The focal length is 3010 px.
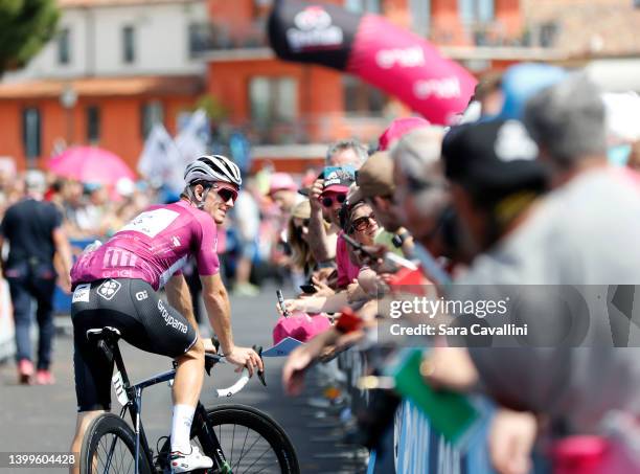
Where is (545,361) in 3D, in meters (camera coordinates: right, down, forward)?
(0.47, 0.26, 6.30)

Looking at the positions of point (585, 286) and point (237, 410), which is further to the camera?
point (237, 410)

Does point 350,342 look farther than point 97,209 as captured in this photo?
No

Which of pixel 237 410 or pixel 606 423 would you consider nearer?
pixel 606 423

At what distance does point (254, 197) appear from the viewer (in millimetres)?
61906

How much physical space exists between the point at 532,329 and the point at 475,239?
572 millimetres

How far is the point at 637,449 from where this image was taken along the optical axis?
6.18 m

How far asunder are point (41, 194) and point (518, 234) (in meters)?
23.5

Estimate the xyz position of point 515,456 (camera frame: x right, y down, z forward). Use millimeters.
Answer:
(417, 469, 6434)

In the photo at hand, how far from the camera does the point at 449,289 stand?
25.2 feet

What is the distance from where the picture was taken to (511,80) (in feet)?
24.5

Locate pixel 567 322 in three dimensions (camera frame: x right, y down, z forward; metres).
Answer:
(0.52, 0.18, 6.37)

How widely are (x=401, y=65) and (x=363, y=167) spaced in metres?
20.0

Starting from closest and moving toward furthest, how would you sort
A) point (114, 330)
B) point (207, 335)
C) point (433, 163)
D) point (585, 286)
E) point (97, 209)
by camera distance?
point (585, 286) < point (433, 163) < point (114, 330) < point (207, 335) < point (97, 209)

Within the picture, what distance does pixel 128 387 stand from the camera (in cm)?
1320

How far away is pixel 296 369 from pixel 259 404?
602 inches

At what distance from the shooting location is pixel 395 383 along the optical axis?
718cm

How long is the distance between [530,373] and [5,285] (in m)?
27.3

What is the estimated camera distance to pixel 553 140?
6.46 m

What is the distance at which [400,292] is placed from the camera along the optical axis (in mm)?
8789

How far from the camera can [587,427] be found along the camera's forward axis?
248 inches

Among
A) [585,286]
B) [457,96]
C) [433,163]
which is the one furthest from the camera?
[457,96]

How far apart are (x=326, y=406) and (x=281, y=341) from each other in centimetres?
1130
